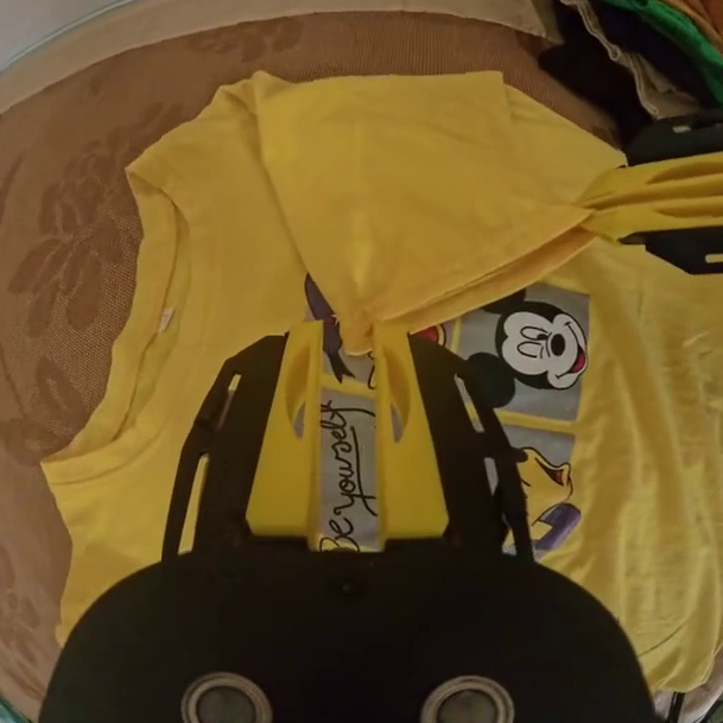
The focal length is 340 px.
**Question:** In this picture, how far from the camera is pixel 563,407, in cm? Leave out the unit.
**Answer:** 21.9

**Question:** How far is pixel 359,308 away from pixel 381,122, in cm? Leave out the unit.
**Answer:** 15.1

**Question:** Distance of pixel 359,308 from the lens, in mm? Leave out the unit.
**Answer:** 216

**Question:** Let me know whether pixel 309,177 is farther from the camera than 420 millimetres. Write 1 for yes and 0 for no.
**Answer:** 0

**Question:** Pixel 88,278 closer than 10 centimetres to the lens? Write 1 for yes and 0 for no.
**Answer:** 0

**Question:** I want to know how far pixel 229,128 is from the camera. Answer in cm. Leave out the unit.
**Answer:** 23.1

